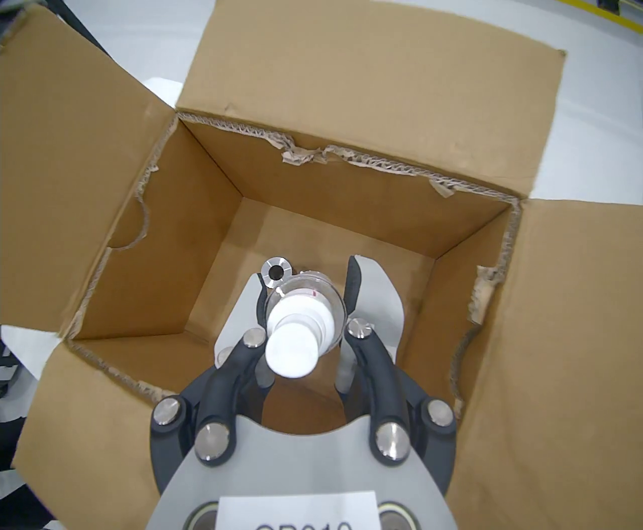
Camera-to-white pump cap at (296,332) range? Approximately 8.4 cm
Camera-to-small metal cylinder at (276,271) range? Approximately 29.5 cm
Camera-to-box at (351,221) range? Approximately 30.3 cm
Camera-to-pixel (402,207) range? Approximately 22.8 cm
Camera-to-pixel (218,143) range? Approximately 24.4 cm
Camera-to-pixel (66,200) range? Approximately 17.0 cm
